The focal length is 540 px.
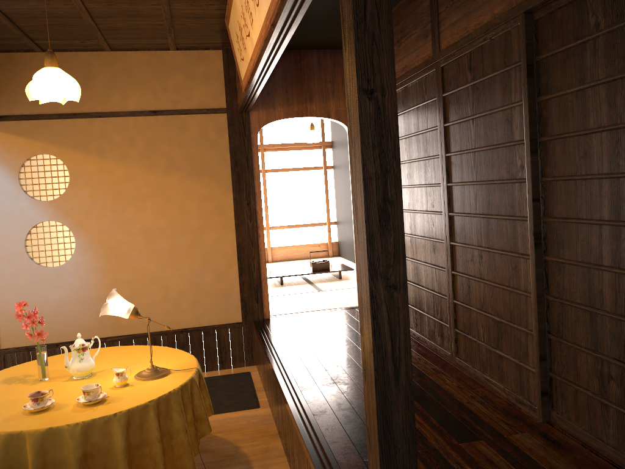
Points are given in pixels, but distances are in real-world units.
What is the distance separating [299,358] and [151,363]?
1272mm

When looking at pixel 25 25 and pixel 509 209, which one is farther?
pixel 25 25

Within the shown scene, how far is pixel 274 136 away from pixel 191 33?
925cm

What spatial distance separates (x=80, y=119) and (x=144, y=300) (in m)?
1.74

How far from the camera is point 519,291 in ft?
9.18

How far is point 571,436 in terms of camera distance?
2.53m

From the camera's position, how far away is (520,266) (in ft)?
9.19

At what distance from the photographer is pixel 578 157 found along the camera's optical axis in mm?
2372

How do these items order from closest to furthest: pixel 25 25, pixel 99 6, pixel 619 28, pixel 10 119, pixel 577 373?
1. pixel 619 28
2. pixel 577 373
3. pixel 99 6
4. pixel 25 25
5. pixel 10 119

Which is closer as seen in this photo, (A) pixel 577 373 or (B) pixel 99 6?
(A) pixel 577 373

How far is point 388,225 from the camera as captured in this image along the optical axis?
1389 millimetres

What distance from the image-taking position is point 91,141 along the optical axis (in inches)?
193

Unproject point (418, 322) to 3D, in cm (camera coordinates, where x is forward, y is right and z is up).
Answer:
(423, 83, -81)

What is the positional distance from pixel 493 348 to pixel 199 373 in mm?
1688

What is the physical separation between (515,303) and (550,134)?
906 mm

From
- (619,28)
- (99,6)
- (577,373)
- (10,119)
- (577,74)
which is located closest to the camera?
(619,28)

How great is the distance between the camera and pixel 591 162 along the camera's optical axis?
230 cm

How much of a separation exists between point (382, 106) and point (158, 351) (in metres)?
2.67

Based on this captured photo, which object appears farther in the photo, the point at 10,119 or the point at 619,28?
the point at 10,119

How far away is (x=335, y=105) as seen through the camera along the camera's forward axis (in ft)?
17.5

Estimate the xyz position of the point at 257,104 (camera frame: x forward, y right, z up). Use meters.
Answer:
(5.18, -0.52, 1.09)

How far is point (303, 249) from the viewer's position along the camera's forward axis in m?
9.63

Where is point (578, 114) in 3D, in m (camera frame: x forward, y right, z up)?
(2.35, 1.16, 0.45)
